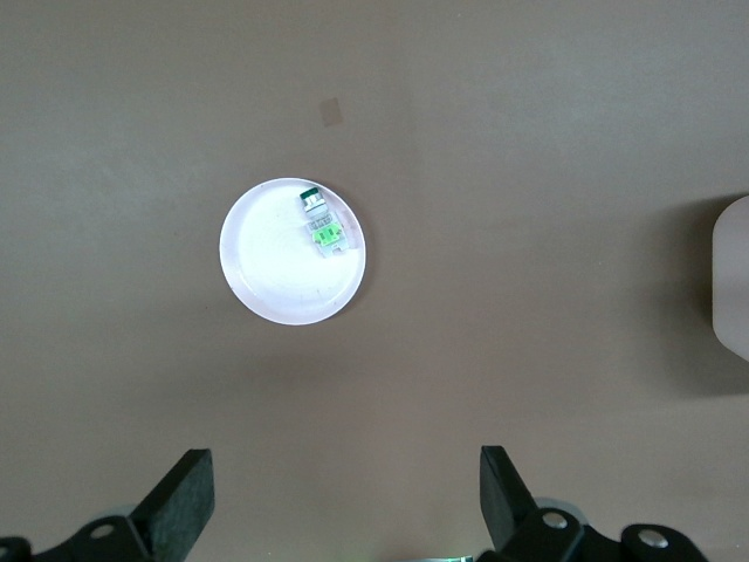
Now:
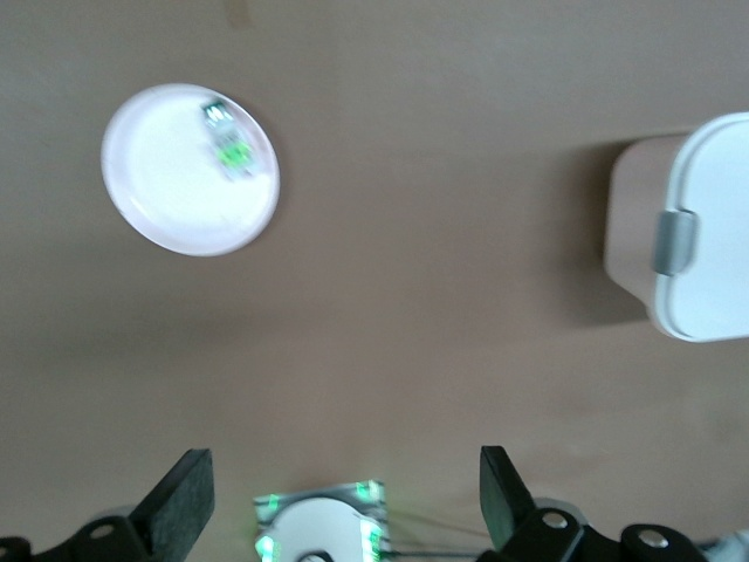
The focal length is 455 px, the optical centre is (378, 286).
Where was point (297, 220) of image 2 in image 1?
[384, 291]
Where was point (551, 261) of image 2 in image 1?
[650, 326]
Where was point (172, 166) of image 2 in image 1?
[274, 246]
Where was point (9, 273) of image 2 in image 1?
[143, 341]
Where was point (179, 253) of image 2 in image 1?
[278, 323]
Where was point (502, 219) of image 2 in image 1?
[591, 283]
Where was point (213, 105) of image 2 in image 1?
[310, 193]
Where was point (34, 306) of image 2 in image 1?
[159, 369]
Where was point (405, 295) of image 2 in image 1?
[491, 362]
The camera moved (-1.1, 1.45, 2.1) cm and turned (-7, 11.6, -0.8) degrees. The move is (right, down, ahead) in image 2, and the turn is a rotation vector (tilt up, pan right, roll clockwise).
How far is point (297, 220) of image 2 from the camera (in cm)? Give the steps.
Same point in image 1: (384, 291)
Lens distortion: small
Without the rotation = (384, 291) rotated by (7, -11.6, 0.8) degrees = (291, 234)
Disparity in y = 234 − 220 = 14 px
Pixels from centre = 234 − 286 = -52 px
Depth = (focal length × move down − pixels from centre × move ahead) / disparity = (455 × 1.45 − (-52) × 2.1) / 14 = (659.75 − (-109.2)) / 14 = 768.95 / 14 = 54.9 cm
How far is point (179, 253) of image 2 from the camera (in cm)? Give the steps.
Same point in image 1: (278, 323)
Lens distortion: small
Without the rotation = (278, 323) rotated by (7, -11.6, 0.8) degrees = (176, 266)
Disparity in y = 266 − 253 = 13 px
Pixels from centre = 266 − 286 = -20 px
Depth = (focal length × move down − pixels from centre × move ahead) / disparity = (455 × 1.45 − (-20) × 2.1) / 13 = (659.75 − (-42)) / 13 = 701.75 / 13 = 54.0 cm
